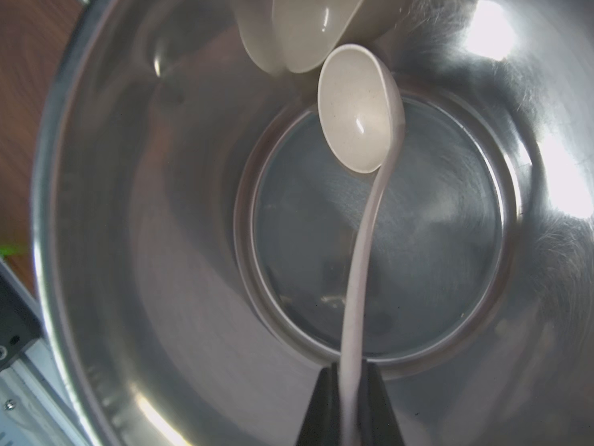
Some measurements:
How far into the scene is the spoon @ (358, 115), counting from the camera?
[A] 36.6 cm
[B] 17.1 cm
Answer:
[B] 17.1 cm
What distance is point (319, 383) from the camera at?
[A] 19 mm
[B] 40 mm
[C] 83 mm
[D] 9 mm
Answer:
[C] 83 mm
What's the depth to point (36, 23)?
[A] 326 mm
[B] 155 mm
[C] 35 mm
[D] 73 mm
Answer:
[A] 326 mm
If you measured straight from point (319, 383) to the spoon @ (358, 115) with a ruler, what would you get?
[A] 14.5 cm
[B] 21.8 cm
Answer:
[A] 14.5 cm
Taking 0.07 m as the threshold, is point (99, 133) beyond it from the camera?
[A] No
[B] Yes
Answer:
[B] Yes
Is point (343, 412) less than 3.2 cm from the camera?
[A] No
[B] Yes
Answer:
[A] No
